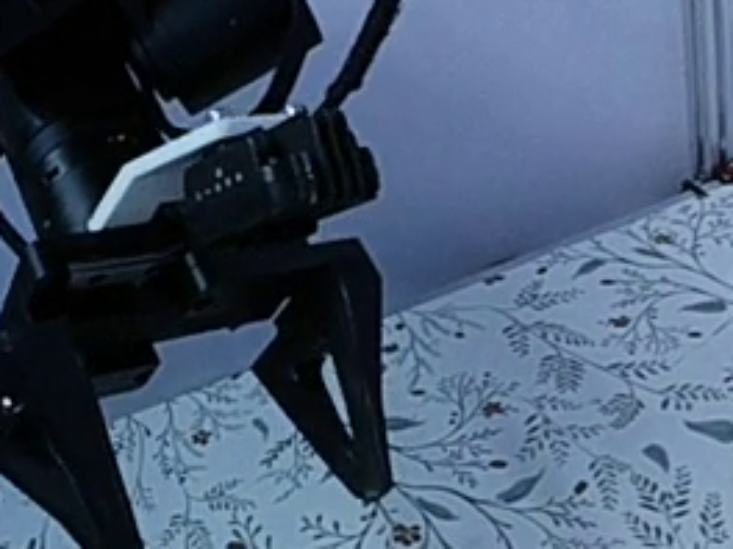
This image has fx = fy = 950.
Operator: Is the camera more than 30 cm away from point column 501, row 128?
Robot: Yes.
Operator: Where along the depth axis is point column 448, row 378, counting from the camera?
Robot: Approx. 59.1 cm.
Operator: So how far is point column 501, row 128 from point column 448, row 378?
Robot: Approx. 22.2 cm.
Operator: Does point column 576, row 26 lie beyond 35 cm of the camera?
Robot: Yes.
Operator: What's nearer the camera in this picture, point column 298, row 392 or point column 470, row 112?
Robot: Point column 298, row 392.
Operator: i need the depth for point column 553, row 361
Robot: Approx. 58.5 cm.
Operator: Distance from camera to point column 423, row 134: does it exceed 30 cm?
Robot: Yes.
